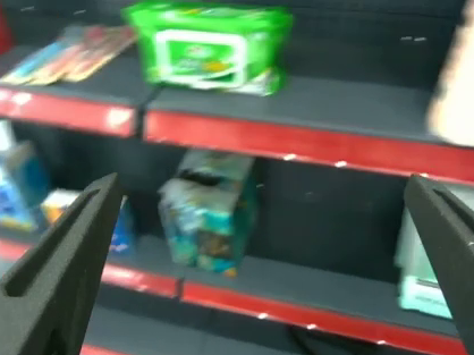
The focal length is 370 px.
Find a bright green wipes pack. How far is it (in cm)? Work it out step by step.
Location: (209, 42)
Edges: (139, 41), (276, 52)
Apparent span = sqrt((276 - 139)^2 + (52 - 41)^2) = 137 px
Actual span: about 18.3 cm
Distance from the camera = focal length * actual span / apparent span = 370 * 18.3 / 137 = 49.4 cm
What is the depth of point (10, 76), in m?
0.54
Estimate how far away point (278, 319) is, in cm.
73.3
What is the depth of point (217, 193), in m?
0.66
